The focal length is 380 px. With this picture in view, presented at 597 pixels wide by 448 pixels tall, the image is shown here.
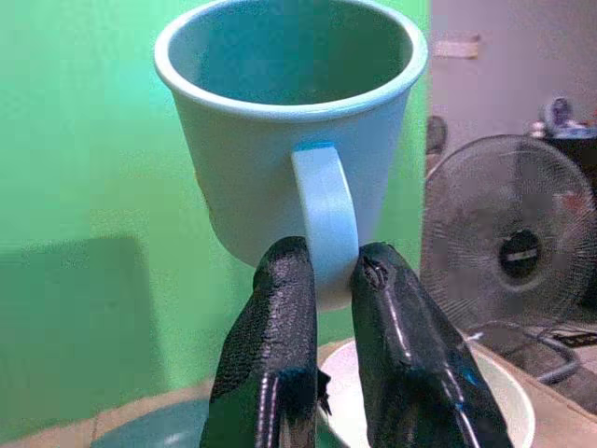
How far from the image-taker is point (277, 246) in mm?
94

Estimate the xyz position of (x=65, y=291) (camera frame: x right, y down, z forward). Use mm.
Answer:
(-212, 61, 337)

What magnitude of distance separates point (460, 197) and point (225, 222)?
647 millimetres

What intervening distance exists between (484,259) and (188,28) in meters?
0.729

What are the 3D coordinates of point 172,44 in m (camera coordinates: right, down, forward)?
(-0.041, -0.056, 0.118)

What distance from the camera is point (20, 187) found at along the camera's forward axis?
30.8 cm

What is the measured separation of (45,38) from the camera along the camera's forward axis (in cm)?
29.3

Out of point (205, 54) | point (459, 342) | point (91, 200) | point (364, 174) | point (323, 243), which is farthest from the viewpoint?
point (91, 200)

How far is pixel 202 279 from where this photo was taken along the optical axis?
386 mm

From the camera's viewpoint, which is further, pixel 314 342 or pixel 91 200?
pixel 91 200

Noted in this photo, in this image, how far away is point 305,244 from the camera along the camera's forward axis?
0.091m

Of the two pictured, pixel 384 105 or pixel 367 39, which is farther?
pixel 367 39

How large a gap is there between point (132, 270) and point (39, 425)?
0.166m

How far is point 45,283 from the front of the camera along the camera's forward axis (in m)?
0.330

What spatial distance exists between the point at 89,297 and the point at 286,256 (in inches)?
12.93

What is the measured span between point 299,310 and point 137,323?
0.350 meters

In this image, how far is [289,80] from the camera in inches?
6.32

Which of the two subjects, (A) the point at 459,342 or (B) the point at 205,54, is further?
(B) the point at 205,54

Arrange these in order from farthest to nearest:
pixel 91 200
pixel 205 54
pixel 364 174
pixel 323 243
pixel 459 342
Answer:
pixel 91 200 → pixel 205 54 → pixel 364 174 → pixel 323 243 → pixel 459 342

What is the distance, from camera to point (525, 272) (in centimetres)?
74.7

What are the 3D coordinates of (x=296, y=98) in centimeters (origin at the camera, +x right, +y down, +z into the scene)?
(-0.3, -5.5, 16.6)

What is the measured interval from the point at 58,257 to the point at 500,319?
2.589 feet

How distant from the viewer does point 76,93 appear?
30.9 cm
